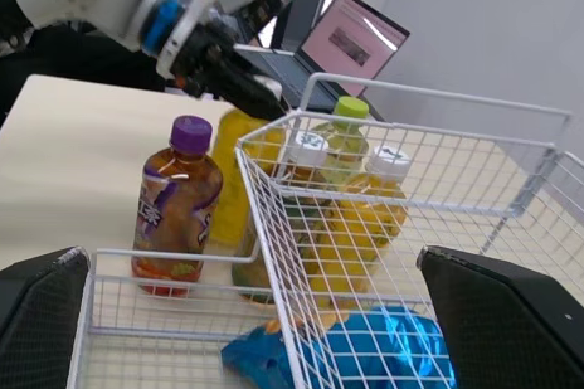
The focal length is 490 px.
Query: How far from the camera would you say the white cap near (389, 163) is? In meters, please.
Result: About 0.363 meters.
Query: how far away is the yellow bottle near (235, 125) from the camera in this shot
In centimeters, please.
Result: I'd estimate 40.8 centimeters.
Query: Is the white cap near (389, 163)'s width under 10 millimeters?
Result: No.
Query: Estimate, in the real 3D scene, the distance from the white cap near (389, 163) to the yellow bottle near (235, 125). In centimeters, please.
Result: Looks like 12.6 centimeters.
